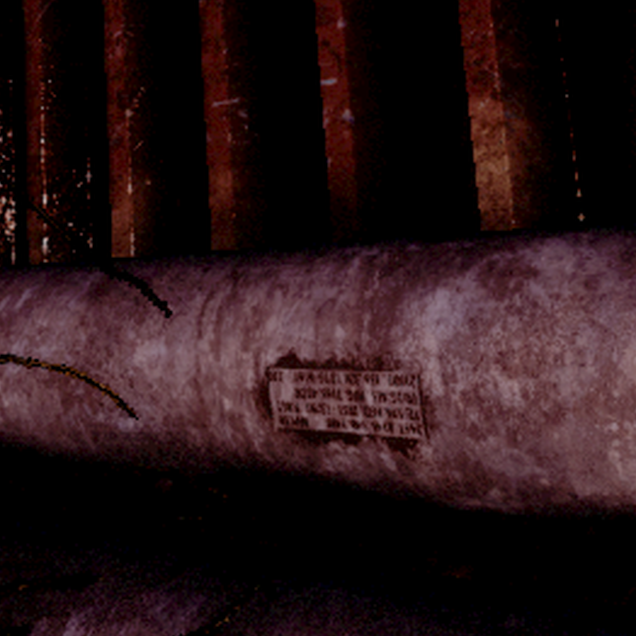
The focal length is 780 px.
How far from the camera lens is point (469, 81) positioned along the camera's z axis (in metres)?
2.46

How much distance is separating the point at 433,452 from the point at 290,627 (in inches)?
20.6

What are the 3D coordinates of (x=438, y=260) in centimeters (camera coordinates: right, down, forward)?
(28, -15, 196)

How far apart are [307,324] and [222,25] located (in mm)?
1441

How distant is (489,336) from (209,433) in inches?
31.5

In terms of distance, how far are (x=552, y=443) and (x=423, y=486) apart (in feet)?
1.14

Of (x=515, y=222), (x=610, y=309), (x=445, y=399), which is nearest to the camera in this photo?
(x=610, y=309)

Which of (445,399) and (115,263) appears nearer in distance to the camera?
(445,399)

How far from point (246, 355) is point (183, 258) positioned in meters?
0.49

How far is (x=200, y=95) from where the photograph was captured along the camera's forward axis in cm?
295

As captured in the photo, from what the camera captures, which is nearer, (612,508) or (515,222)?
(612,508)

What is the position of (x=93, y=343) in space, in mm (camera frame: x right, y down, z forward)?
(-672, 72, 2301)

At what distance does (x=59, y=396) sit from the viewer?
7.78 ft

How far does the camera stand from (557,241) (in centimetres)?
188

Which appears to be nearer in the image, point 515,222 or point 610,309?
point 610,309

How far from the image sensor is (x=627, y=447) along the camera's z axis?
5.62ft

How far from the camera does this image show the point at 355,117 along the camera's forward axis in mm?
2651

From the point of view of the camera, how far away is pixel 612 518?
1858 millimetres

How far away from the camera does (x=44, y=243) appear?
10.9 ft

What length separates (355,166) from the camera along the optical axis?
266 cm

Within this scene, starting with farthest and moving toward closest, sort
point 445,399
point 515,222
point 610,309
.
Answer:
point 515,222 > point 445,399 > point 610,309

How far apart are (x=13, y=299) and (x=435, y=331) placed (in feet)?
4.77

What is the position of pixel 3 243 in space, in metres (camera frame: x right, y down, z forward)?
(-1.52, -0.35, 3.59)
